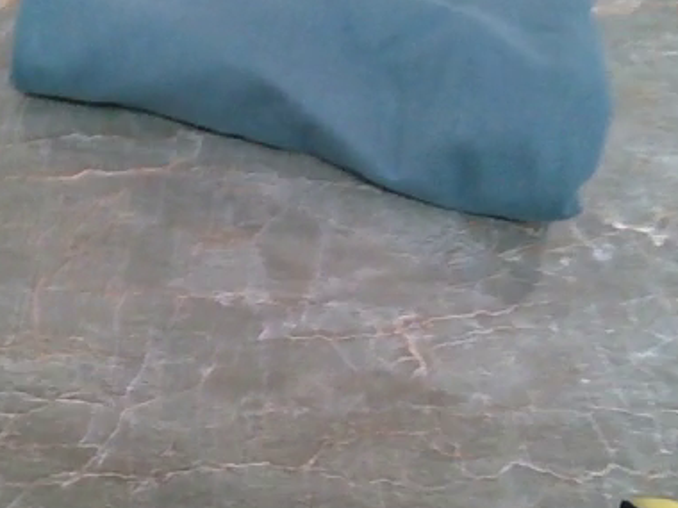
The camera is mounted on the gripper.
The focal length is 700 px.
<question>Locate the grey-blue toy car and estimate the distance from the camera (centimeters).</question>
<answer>not found</answer>
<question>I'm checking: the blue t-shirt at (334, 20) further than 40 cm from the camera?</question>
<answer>no</answer>
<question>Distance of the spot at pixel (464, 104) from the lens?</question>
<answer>~24.6 cm</answer>
